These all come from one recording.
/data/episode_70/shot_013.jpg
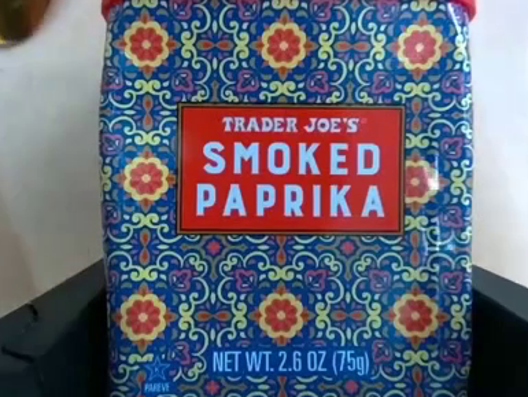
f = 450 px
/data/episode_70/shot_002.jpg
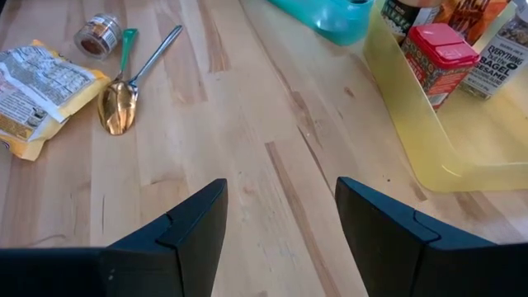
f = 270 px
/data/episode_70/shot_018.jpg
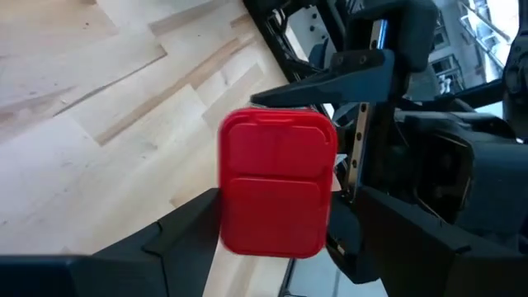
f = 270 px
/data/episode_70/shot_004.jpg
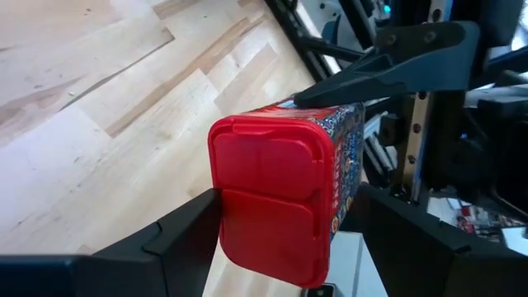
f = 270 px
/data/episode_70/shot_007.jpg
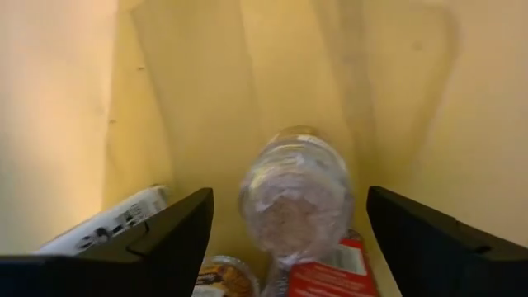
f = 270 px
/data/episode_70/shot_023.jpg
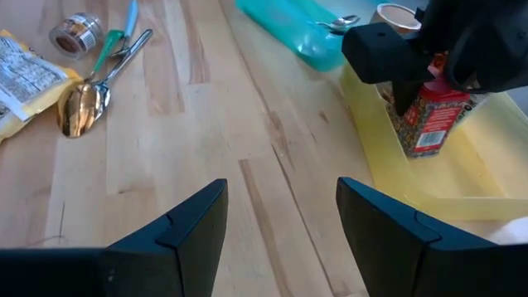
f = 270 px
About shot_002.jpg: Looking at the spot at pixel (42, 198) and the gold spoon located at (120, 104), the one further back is the gold spoon located at (120, 104).
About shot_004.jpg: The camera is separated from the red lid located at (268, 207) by 0.095 m.
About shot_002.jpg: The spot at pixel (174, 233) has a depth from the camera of 0.064 m.
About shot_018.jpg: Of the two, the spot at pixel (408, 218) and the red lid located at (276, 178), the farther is the red lid located at (276, 178).
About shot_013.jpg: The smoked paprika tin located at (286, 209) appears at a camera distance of 0.074 m.
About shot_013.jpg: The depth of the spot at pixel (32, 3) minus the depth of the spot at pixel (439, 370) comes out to 0.040 m.
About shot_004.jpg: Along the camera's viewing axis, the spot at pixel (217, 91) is 0.368 m out.
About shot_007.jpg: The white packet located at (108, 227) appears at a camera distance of 0.105 m.
